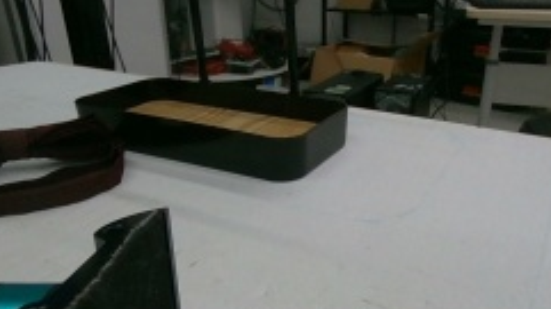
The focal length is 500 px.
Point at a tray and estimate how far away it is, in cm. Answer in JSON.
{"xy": [282, 122], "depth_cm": 39.6}
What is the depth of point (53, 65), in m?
0.644
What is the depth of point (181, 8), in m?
2.764
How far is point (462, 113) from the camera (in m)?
2.621
